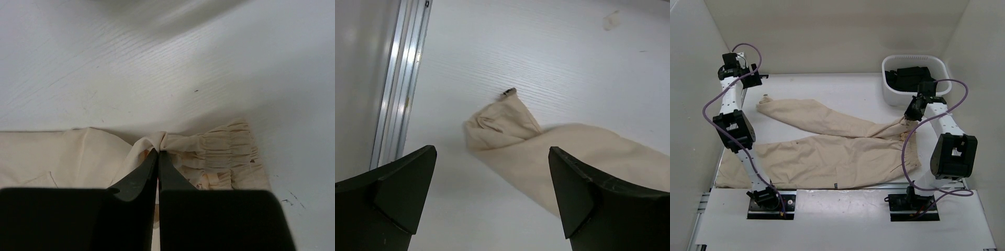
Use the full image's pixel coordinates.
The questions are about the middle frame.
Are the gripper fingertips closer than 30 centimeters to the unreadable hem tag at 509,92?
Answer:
yep
